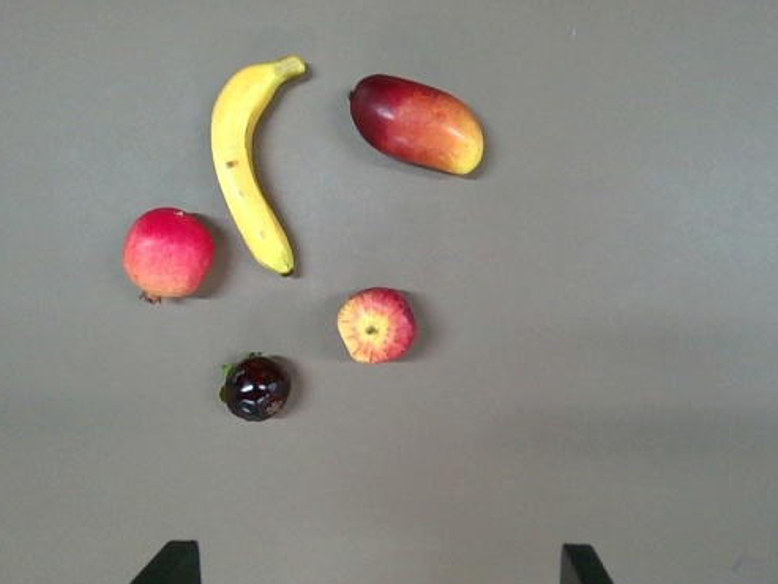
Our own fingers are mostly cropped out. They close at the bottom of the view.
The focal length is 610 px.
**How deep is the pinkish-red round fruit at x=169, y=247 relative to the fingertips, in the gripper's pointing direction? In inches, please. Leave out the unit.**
14.5

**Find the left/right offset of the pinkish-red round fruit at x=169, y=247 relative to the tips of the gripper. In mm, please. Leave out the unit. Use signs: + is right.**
-203

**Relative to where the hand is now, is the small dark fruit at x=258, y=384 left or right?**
left

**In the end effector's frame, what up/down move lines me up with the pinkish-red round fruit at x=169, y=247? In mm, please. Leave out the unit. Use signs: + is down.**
-114

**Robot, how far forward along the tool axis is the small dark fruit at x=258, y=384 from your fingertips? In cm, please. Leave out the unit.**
38.7

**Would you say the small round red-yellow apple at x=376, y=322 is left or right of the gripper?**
left

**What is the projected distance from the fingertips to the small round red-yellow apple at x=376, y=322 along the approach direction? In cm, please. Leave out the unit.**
36.1

